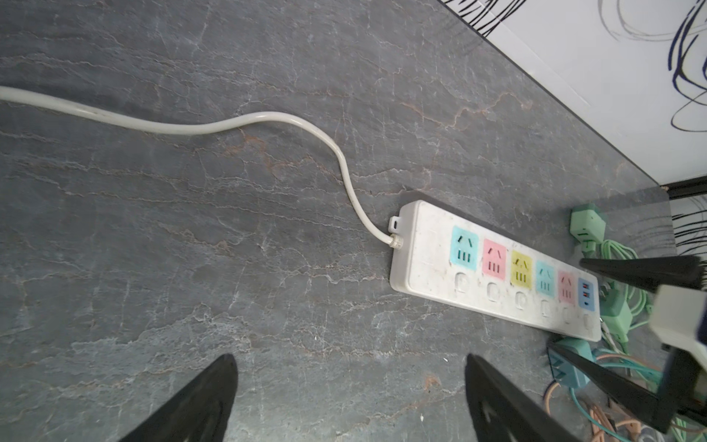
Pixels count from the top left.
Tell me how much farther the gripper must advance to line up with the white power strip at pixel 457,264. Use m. 0.127 m
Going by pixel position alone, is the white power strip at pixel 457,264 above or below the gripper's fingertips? Above
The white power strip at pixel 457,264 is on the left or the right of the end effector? Right
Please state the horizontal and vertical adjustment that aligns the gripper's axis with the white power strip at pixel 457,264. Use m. 0.100 m to the right / 0.048 m down
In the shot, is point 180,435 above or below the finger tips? Below
